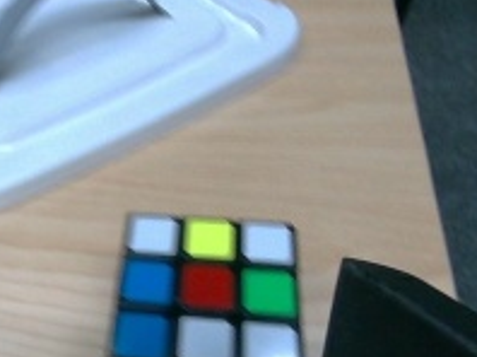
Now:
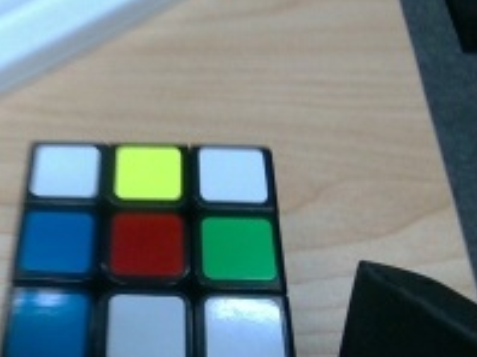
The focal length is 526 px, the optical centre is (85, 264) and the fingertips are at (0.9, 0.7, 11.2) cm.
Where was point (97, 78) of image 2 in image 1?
[168, 159]
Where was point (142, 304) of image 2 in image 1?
[203, 326]
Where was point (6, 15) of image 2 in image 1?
[97, 108]
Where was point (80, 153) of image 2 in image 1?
[164, 223]
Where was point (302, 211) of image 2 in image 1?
[327, 271]
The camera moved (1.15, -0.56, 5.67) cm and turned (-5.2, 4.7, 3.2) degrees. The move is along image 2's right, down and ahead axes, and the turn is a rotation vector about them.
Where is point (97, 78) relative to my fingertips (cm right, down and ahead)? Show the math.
Same point in image 1: (168, 159)
Lens distortion: small
Without the rotation = (168, 159) rotated by (5.2, -4.7, -3.2) degrees = (118, 106)
Shift in y = 106 - 78 = 28 px
Pixels from centre = 106 - 264 = -158 px
Depth = (focal length * move down - pixels from centre * move ahead) / shift = (526 * (-0.56) - (-158) * 5.67) / 28 = (-294.56 - (-895.86)) / 28 = 601.3 / 28 = 21.5 cm
Right of the camera = (x - centre x) * depth / focal length = (97 - 85) * 21.5 / 526 = 0.5 cm
Down from the camera = (y - centre y) * depth / focal length = (78 - 264) * 21.5 / 526 = -7.6 cm
From the fingertips = (right, down, depth) - fingertips = (0.5, -7.6, 21.5) - (0.9, 0.7, 11.2) = (-0.4, -8.3, 10.3) cm
Would closing now pinch that exact spot? no
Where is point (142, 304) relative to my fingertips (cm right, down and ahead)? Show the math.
Same point in image 1: (203, 326)
Lens distortion: small
Without the rotation = (203, 326) rotated by (5.2, -4.7, -3.2) degrees = (160, 272)
Shift in y = 272 - 304 = -32 px
Pixels from centre = 272 - 264 = 8 px
Depth = (focal length * move down - pixels from centre * move ahead) / shift = (526 * (-0.56) - 8 * 5.67) / (-32) = (-294.56 - 45.36) / (-32) = -339.92 / (-32) = 10.6 cm
Right of the camera = (x - centre x) * depth / focal length = (142 - 85) * 10.6 / 526 = 1.1 cm
Down from the camera = (y - centre y) * depth / focal length = (304 - 264) * 10.6 / 526 = 0.8 cm
From the fingertips = (right, down, depth) - fingertips = (1.1, 0.8, 10.6) - (0.9, 0.7, 11.2) = (0.2, 0.1, -0.6) cm
Would closing now pinch that exact spot? yes
